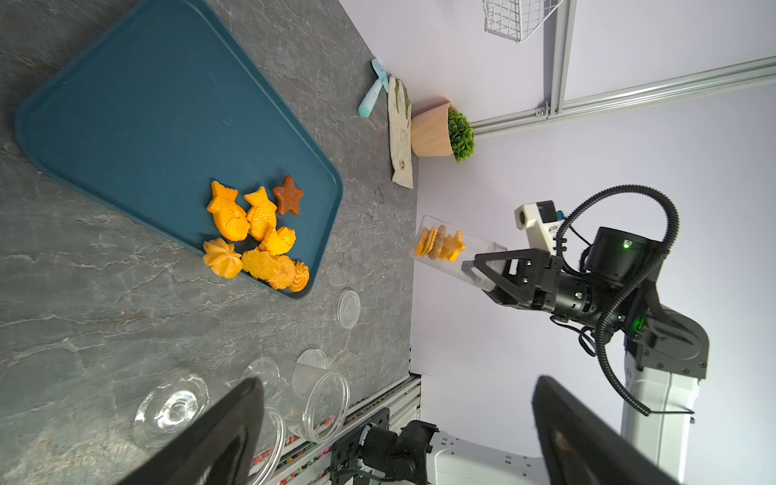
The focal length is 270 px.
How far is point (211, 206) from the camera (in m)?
0.281
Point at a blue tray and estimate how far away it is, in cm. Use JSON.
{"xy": [160, 115], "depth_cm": 25.3}
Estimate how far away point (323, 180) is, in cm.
45.0
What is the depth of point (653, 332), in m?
0.299
